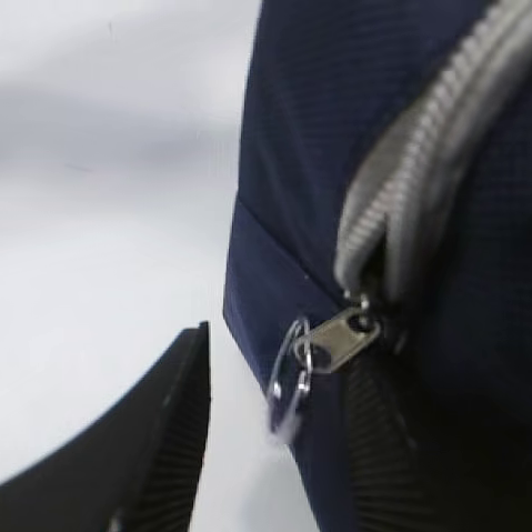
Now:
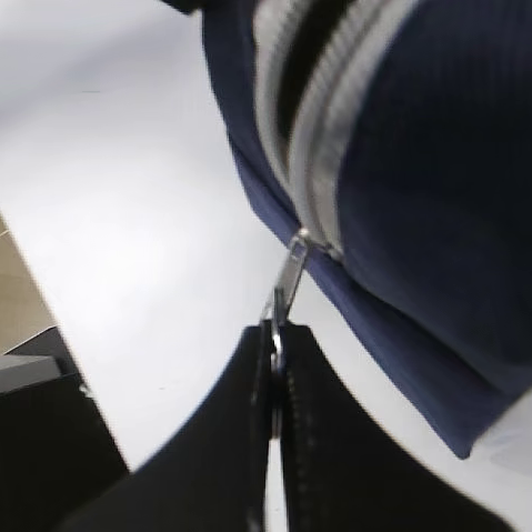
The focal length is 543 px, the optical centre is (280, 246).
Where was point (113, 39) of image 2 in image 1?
[110, 128]
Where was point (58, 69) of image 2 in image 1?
[41, 141]
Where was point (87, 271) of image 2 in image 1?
out of view
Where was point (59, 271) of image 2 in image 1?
out of view
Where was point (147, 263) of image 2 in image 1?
[74, 369]
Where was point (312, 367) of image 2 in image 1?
on the gripper
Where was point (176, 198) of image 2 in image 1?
[130, 300]
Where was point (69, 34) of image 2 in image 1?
[64, 112]
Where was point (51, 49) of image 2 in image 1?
[41, 120]
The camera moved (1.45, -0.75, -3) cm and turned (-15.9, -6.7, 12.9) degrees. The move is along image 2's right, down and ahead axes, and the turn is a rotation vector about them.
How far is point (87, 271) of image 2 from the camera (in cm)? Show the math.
In image 1: out of view, so can't triangulate
Depth ≈ 26.1 cm
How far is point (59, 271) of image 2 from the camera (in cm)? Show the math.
In image 1: out of view, so can't triangulate
Depth ≈ 26.3 cm
